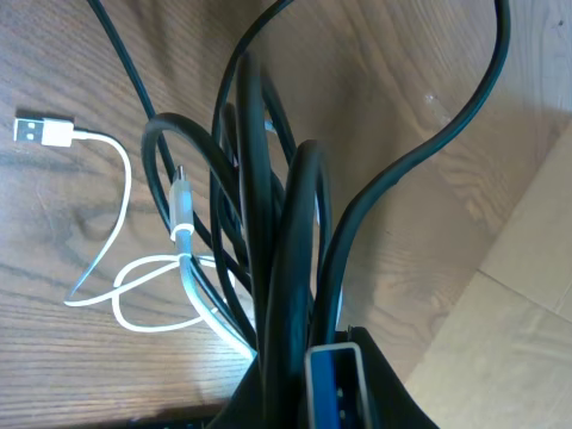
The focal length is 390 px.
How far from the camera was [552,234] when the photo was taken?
2.465 feet

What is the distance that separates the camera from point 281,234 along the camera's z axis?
7.3 centimetres

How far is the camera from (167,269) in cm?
31.2

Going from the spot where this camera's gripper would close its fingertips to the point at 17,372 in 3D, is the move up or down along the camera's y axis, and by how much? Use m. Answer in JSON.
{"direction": "down", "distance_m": 0.072}

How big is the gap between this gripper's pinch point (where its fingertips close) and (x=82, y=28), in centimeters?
20.8

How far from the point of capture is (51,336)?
0.28 metres

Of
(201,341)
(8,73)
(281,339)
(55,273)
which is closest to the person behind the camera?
(281,339)

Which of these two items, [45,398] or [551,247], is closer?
[45,398]

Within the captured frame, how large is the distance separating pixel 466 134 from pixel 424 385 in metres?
0.57

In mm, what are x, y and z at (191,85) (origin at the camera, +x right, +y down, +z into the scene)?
(-61, -84, 257)

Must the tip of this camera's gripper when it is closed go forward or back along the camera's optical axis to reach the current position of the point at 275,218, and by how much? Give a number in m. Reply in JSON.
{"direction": "back", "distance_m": 0.019}

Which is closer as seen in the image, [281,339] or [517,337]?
[281,339]

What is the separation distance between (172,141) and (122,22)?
75mm

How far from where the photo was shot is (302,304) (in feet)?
0.23

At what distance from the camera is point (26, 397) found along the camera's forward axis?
0.28 m

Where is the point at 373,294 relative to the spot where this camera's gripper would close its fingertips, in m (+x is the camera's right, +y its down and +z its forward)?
(0.121, 0.083, 0.460)

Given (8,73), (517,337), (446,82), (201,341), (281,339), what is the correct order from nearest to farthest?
(281,339) < (8,73) < (201,341) < (446,82) < (517,337)

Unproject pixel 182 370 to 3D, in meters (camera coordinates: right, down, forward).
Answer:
(-0.096, 0.146, 0.372)

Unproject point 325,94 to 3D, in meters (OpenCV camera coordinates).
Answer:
(0.035, -0.103, 0.332)

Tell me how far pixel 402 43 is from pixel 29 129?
0.31m

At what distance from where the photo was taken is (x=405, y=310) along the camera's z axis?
2.164 feet

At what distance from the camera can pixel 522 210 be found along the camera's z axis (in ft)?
2.63

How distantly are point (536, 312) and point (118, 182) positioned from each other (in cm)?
79.8

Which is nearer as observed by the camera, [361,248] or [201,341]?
[201,341]

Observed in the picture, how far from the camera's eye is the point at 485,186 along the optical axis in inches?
25.44

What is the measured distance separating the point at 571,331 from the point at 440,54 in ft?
2.00
